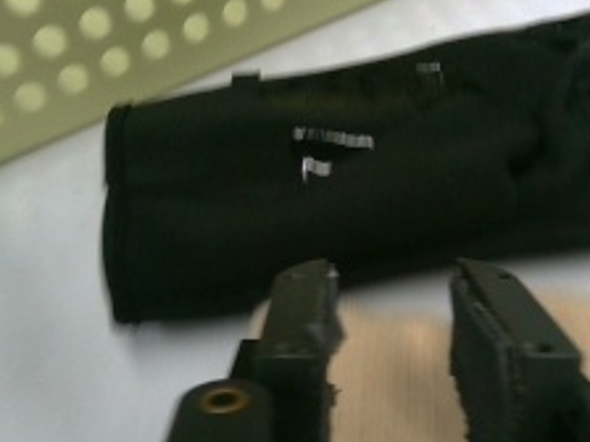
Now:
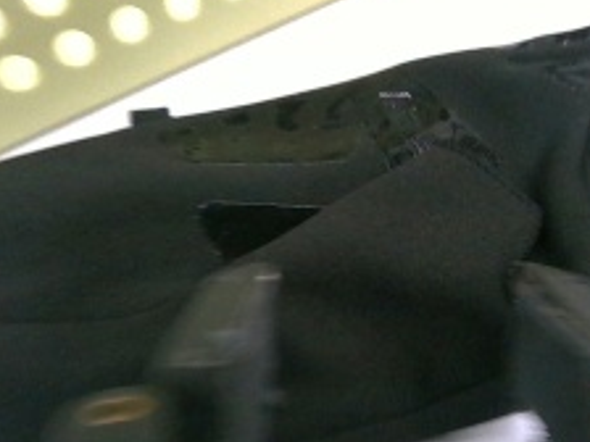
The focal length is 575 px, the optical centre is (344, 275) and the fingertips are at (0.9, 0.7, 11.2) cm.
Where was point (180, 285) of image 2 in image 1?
[269, 184]
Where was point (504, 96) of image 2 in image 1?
[510, 63]
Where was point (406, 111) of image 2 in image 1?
[435, 75]
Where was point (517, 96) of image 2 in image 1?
[520, 63]
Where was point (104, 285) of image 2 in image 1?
[217, 182]
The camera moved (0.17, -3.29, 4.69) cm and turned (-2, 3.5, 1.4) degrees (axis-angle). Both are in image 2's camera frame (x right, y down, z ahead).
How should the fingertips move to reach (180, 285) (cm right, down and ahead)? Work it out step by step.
In image 1: (269, 184)
Lens distortion: small
With the camera's turn undone = (269, 184) rotated by (2, -3.5, -1.4) degrees = (230, 165)
Disparity in y = 165 - 285 = -120 px
Pixels from centre = 165 - 275 = -110 px
Depth = (focal length * move down - pixels from centre * move ahead) / disparity = (575 * (-3.29) - (-110) * 4.69) / (-120) = (-1891.75 - (-515.9)) / (-120) = -1375.85 / (-120) = 11.5 cm
Right of the camera = (x - centre x) * depth / focal length = (180 - 344) * 11.5 / 575 = -3.3 cm
Down from the camera = (y - centre y) * depth / focal length = (285 - 275) * 11.5 / 575 = 0.2 cm
Offset = (right, down, depth) - fingertips = (-3.3, 0.2, 11.5) - (0.9, 0.7, 11.2) = (-4.2, -0.5, 0.3) cm
Between the fingers? maybe
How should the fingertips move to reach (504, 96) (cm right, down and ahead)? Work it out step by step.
In image 1: (510, 63)
Lens distortion: small
With the camera's turn undone = (510, 63) rotated by (2, -3.5, -1.4) degrees = (469, 40)
Disparity in y = 40 - 96 = -56 px
Pixels from centre = 40 - 275 = -235 px
Depth = (focal length * move down - pixels from centre * move ahead) / disparity = (575 * (-3.29) - (-235) * 4.69) / (-56) = (-1891.75 - (-1102.15)) / (-56) = -789.6 / (-56) = 14.1 cm
Right of the camera = (x - centre x) * depth / focal length = (504 - 344) * 14.1 / 575 = 3.9 cm
Down from the camera = (y - centre y) * depth / focal length = (96 - 275) * 14.1 / 575 = -4.4 cm
Offset = (right, down, depth) - fingertips = (3.9, -4.4, 14.1) - (0.9, 0.7, 11.2) = (3.0, -5.1, 2.9) cm
Between the fingers? no
